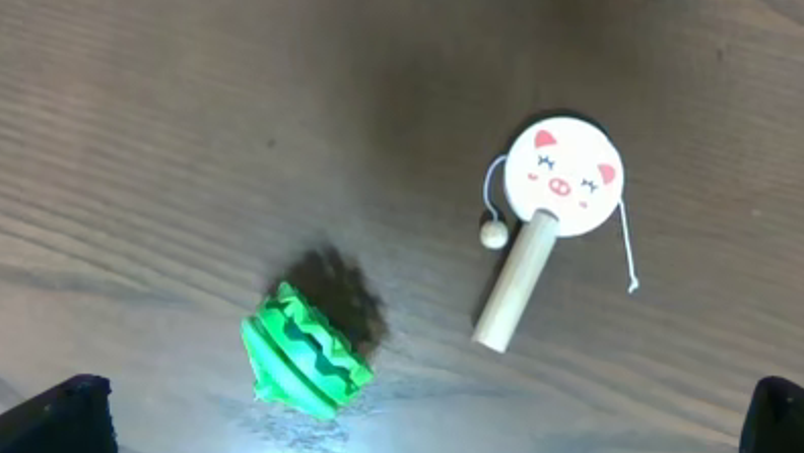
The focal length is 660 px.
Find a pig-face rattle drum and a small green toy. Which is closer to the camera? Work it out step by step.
Pig-face rattle drum: pixel (565, 177), depth ≈ 27.8 cm
Small green toy: pixel (313, 372), depth ≈ 23.1 cm
Comparison: 23.1 < 27.8
Closer to the camera: small green toy
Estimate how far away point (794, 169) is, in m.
0.289
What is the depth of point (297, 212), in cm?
28.6
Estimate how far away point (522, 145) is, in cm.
28.1
